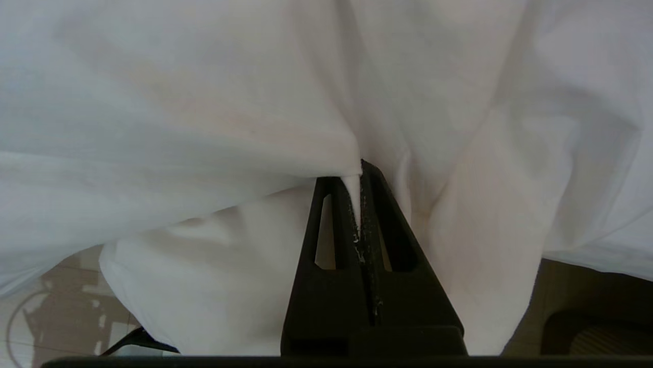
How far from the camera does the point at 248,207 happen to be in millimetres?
224

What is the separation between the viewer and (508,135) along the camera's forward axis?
0.22 metres

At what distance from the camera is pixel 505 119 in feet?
0.71

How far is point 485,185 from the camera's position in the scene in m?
0.21

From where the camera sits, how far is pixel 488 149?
0.21 meters

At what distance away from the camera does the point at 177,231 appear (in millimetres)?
229

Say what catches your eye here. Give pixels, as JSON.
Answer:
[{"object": "white cloth", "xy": [204, 101]}]

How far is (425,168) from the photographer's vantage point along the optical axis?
0.21 metres

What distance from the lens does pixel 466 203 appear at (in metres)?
0.21
